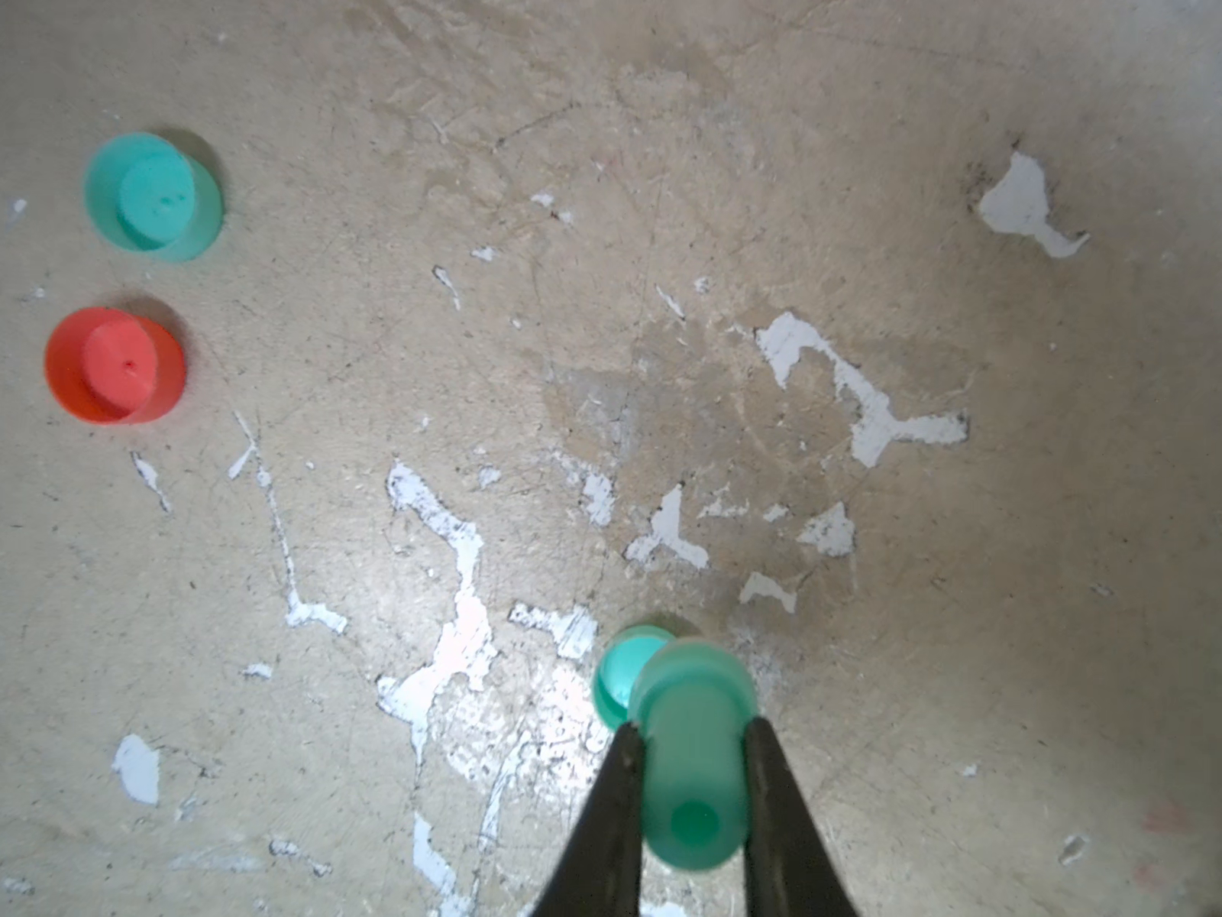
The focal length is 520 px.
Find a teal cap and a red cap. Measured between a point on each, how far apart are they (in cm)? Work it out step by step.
Teal cap: at (152, 196), depth ≈ 12.7 cm
Red cap: at (111, 361), depth ≈ 12.9 cm
Gap in the image plane ≈ 4.0 cm
Depth gap = 12.9 - 12.7 = 0.2 cm
Total distance = √(gap in the image plane² + depth gap²) = √(4.0² + 0.2²) = 4.0 cm
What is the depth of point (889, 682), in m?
0.14
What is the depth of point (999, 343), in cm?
14.1
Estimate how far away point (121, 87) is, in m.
0.13
